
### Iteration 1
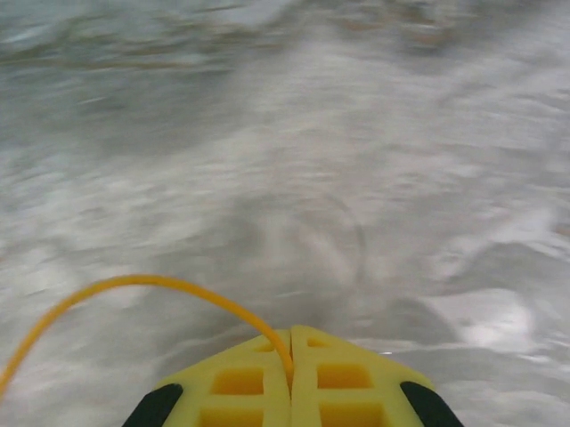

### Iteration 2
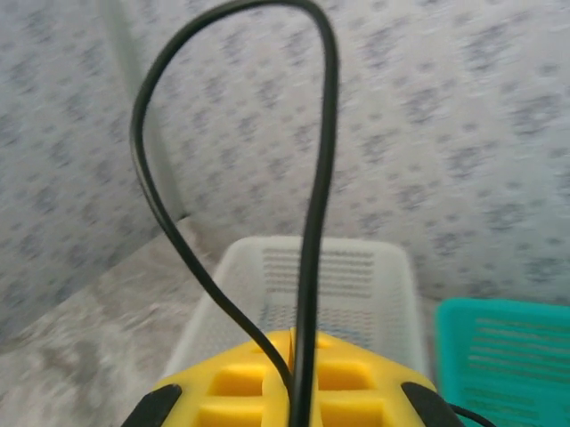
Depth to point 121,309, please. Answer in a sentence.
That's 59.1 cm.
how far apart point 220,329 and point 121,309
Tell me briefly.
Looks like 23.8 cm.
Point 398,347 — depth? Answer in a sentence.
I'd say 40.5 cm.
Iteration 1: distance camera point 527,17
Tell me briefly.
Roughly 11.4 cm.
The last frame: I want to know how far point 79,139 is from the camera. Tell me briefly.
Close to 63.4 cm.
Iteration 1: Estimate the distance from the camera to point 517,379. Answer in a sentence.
It's 10.6 cm away.
